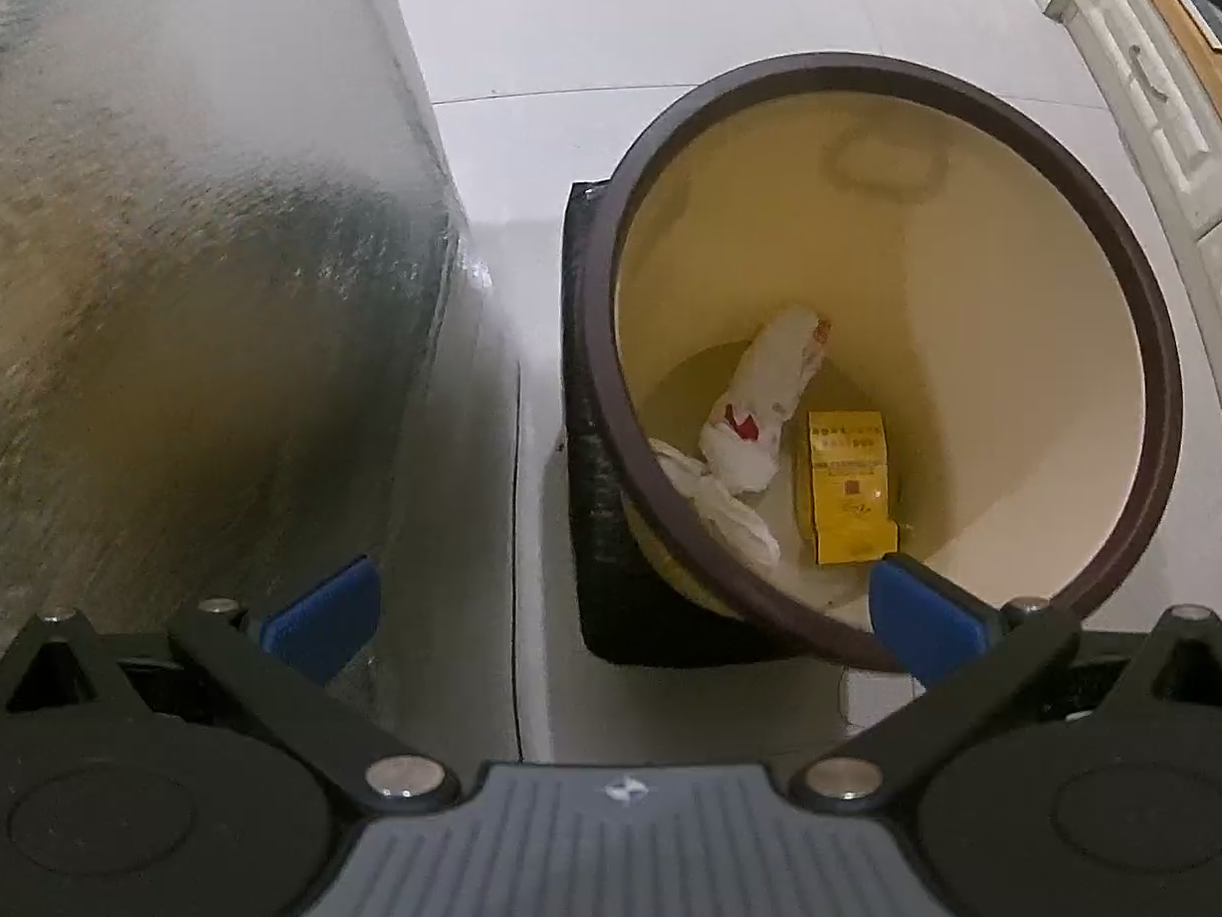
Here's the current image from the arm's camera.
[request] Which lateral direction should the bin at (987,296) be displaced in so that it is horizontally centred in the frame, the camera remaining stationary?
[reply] left
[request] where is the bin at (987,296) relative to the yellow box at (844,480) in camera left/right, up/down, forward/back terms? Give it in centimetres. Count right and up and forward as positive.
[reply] [+5.4, +11.0, -10.1]
